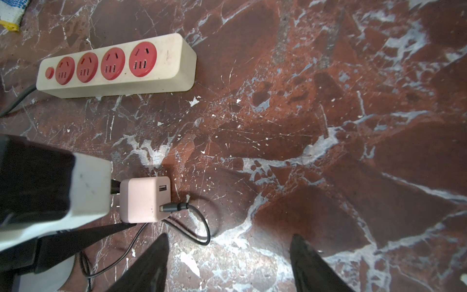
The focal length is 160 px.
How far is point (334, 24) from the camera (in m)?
0.148
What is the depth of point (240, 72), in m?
0.172
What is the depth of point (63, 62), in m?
0.221
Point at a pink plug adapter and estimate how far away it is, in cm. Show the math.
Pixel: (145, 193)
Opposite edges: (120, 201), (170, 198)
Size in pixels = √((170 − 120)² + (201 − 198)²) = 50 px
Actual size ≈ 4.9 cm
Distance from the camera = focal length × actual size / size in pixels = 160 × 4.9 / 50 = 15.7 cm
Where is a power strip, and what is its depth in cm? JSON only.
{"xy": [151, 65], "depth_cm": 17.2}
